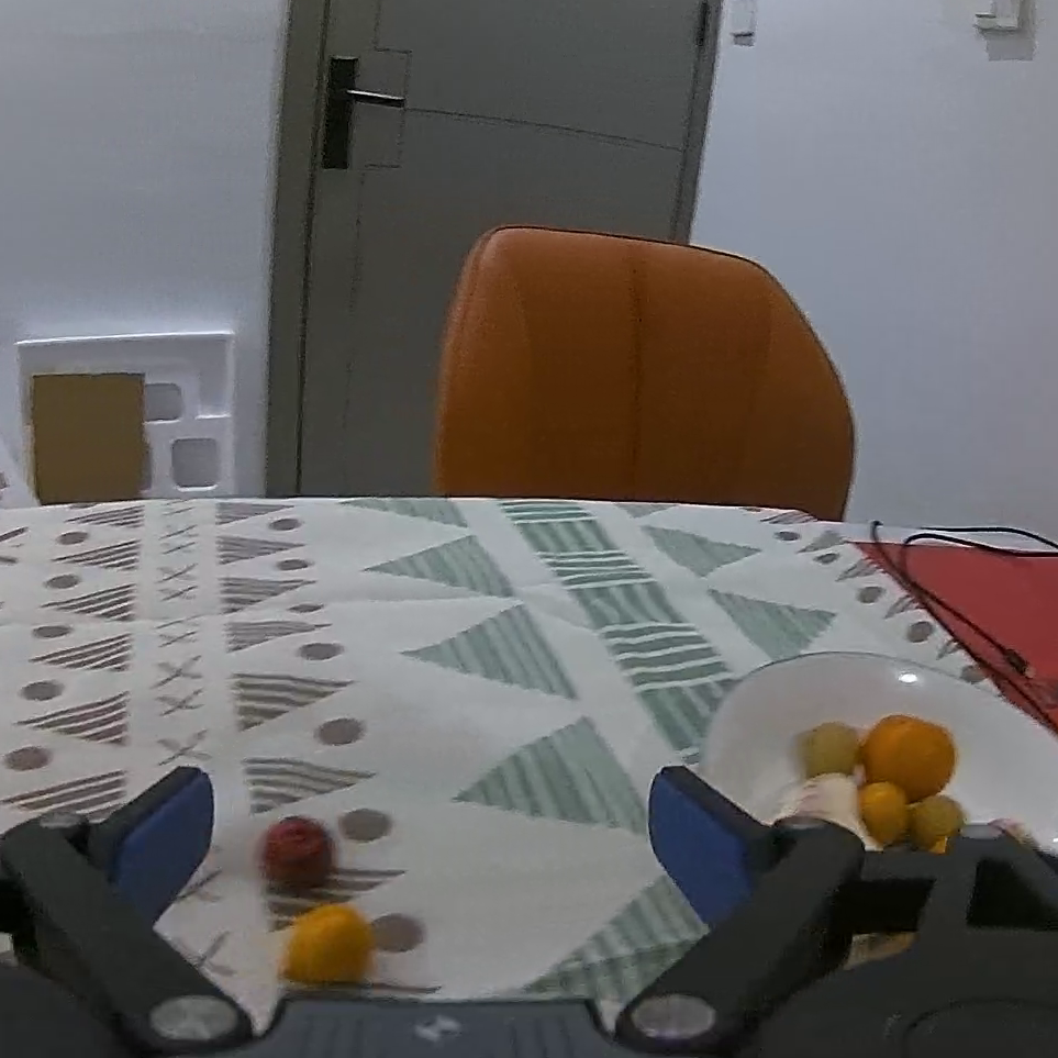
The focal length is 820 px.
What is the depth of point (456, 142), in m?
1.472
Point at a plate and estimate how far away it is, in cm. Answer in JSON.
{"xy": [1014, 771], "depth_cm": 29.6}
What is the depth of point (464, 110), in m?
1.437
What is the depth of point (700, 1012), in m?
0.060
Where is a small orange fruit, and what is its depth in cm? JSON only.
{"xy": [904, 752], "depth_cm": 29.0}
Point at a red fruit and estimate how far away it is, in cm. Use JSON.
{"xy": [293, 850], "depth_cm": 25.1}
